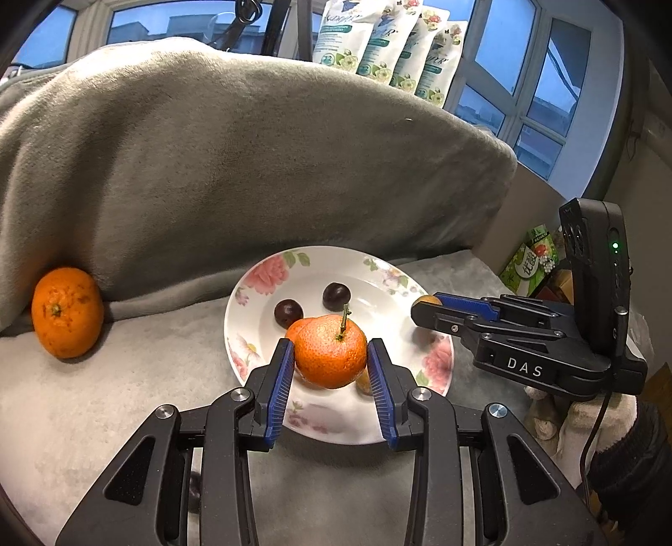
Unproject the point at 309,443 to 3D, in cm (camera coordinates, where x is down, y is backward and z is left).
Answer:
(10.7, -14.3, 1.4)

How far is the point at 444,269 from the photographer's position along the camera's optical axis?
32.7cm

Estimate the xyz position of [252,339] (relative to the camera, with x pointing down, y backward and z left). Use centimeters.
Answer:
(4.2, -17.0, 5.5)

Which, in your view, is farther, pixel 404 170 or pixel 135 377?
pixel 404 170

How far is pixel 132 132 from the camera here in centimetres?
10.3

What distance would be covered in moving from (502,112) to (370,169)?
1851mm

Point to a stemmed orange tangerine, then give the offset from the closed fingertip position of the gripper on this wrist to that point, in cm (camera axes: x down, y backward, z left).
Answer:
(331, 352), offset (-0.3, 2.1, -0.1)

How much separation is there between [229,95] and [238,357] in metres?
0.159

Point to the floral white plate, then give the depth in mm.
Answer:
(318, 269), 241 mm

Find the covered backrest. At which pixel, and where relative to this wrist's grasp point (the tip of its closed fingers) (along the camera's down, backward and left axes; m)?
[251, 167], offset (-0.108, -0.024, 0.052)

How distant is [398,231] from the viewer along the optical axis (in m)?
0.285

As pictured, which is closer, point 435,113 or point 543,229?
point 435,113

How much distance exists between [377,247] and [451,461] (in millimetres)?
254

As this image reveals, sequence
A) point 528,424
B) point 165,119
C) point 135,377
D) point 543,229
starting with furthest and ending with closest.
point 543,229
point 528,424
point 135,377
point 165,119

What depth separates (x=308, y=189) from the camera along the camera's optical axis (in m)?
0.194

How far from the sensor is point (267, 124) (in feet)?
0.454

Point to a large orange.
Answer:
[67,313]

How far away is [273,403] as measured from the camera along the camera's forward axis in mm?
77

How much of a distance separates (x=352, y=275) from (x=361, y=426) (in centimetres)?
14.4

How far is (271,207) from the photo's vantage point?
0.189 m

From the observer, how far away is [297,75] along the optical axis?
0.129m
